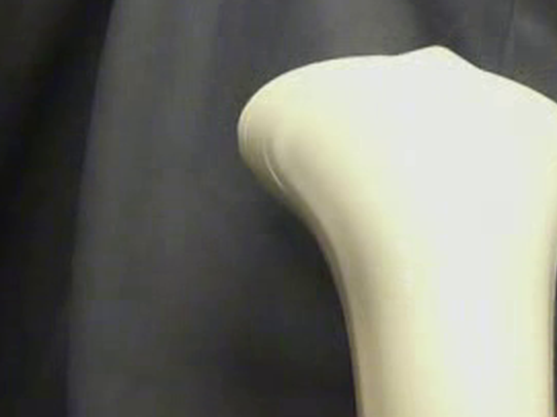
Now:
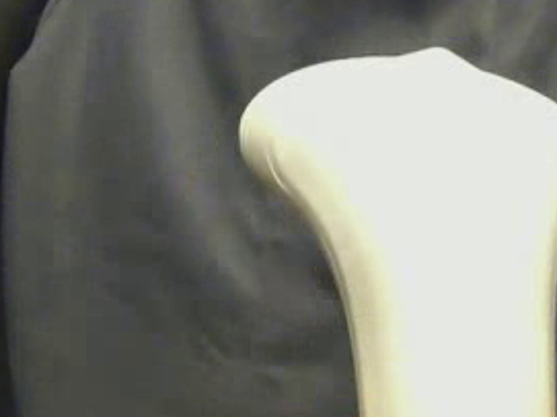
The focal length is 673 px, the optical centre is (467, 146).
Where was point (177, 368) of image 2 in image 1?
[319, 391]
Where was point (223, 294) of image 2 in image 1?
hidden
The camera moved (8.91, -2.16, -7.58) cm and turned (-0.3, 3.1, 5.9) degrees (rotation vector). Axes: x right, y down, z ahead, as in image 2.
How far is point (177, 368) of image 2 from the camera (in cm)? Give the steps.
Match in image 1: (319, 391)
Lens distortion: too large to triangulate
Estimated depth ~ 29.5 cm
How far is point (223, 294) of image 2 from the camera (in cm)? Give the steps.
Match in image 1: hidden, so can't triangulate
Estimated depth ~ 30.3 cm
